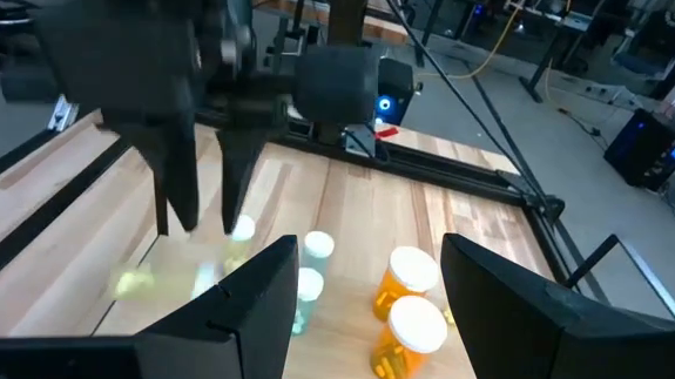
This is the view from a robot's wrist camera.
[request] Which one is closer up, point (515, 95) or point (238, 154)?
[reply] Point (238, 154).
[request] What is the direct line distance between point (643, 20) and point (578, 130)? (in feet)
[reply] 4.9 ft.
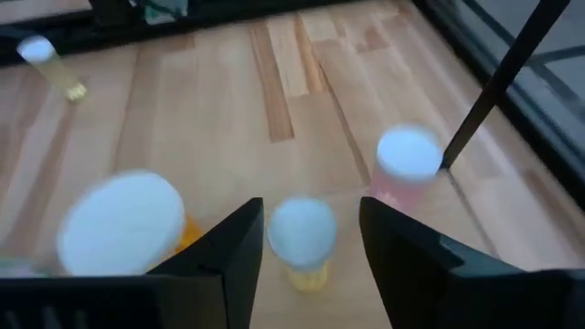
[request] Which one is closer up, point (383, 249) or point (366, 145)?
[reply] Point (383, 249).
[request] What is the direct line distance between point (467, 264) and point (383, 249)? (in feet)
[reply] 0.1 ft.
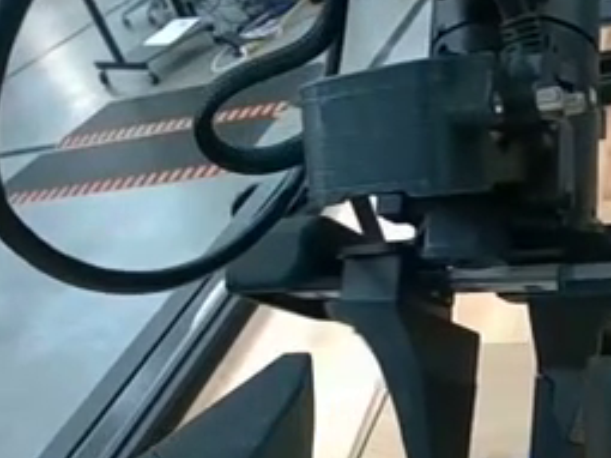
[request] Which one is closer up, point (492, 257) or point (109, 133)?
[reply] Point (492, 257).
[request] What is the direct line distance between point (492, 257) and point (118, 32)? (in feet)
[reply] 16.0 ft.
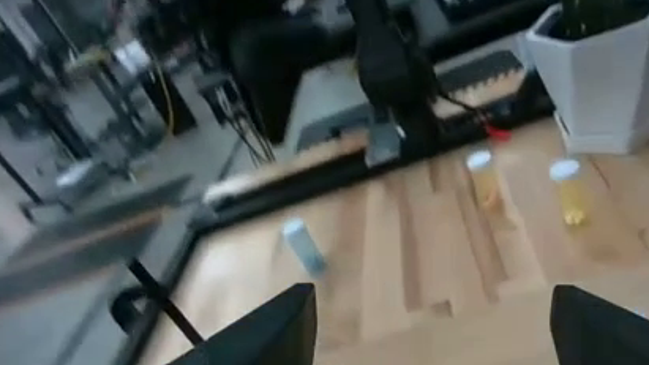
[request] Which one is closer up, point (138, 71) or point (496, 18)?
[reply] Point (496, 18).
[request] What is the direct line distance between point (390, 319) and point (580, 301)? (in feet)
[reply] 1.3 ft.
